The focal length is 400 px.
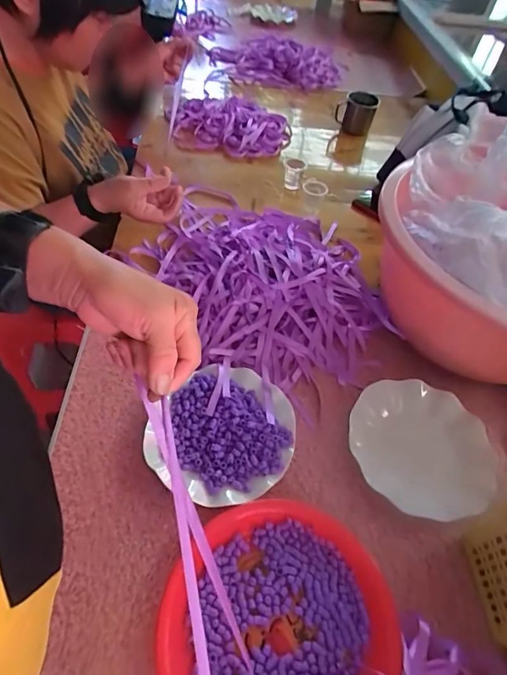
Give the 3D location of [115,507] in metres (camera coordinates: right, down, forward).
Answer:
(-0.159, 0.197, 0.468)

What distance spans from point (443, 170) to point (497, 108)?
1.906 feet

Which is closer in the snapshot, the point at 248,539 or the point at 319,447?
the point at 248,539

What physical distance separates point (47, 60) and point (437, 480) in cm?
83.8

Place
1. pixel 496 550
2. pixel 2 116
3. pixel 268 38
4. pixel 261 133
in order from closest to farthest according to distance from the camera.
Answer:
pixel 496 550 → pixel 2 116 → pixel 261 133 → pixel 268 38

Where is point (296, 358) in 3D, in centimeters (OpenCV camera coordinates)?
(6.4, 3.2, 60.8)

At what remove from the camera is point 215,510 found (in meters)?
0.45

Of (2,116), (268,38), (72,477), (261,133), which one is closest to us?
(72,477)

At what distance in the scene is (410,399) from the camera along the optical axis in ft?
1.93

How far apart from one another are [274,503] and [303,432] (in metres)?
0.11

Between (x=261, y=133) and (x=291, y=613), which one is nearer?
(x=291, y=613)

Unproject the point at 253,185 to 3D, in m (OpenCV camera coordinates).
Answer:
(-0.001, -0.347, 0.920)

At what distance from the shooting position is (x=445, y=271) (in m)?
0.49

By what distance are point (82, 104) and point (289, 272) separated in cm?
52.1

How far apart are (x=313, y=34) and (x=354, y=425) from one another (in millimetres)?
1794

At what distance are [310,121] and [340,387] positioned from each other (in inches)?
37.35

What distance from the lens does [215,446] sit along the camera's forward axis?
495mm

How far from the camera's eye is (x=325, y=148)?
1046 millimetres

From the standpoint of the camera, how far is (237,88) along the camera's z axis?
121.7cm

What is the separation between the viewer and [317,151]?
104.5 cm

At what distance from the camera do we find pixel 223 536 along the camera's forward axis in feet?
1.45

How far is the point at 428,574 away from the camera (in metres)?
0.45

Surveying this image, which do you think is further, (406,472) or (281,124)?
(281,124)
